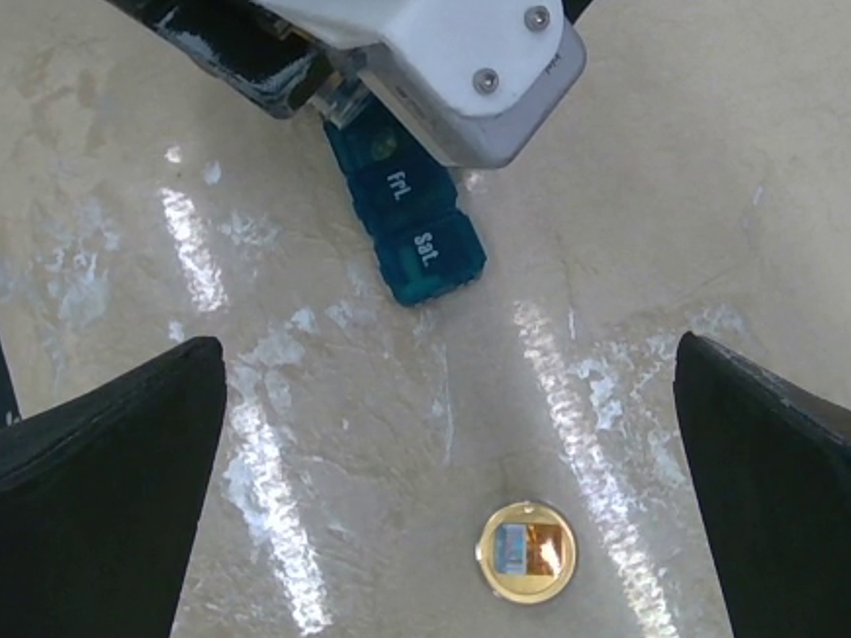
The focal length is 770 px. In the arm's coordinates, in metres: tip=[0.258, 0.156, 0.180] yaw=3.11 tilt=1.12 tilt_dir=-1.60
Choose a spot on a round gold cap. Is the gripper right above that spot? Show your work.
Round gold cap: at (525, 552)
Spot straight below the gripper: (453, 406)
Gap right in the picture ≈ 0.027 m
Gap up in the picture ≈ -0.055 m
Picture right, in the arm's axes = (cos(yaw), sin(yaw)) = (cos(3.11), sin(3.11)) = (-1.000, 0.032)
Picture up, in the arm's axes = (-sin(yaw), cos(yaw)) = (-0.032, -1.000)
Move = gap right · picture right + gap up · picture up = 0.027 · (-1.000, 0.032) + (-0.055) · (-0.032, -1.000) = (-0.025, 0.056) m
Goal = tip + move = (0.258, 0.156) + (-0.025, 0.056) = (0.233, 0.212) m
Length of the move = √((-0.025)² + 0.056²) = 0.061 m
Lined up (within 0.02 m)? 0.061 ≥ 0.02, so no
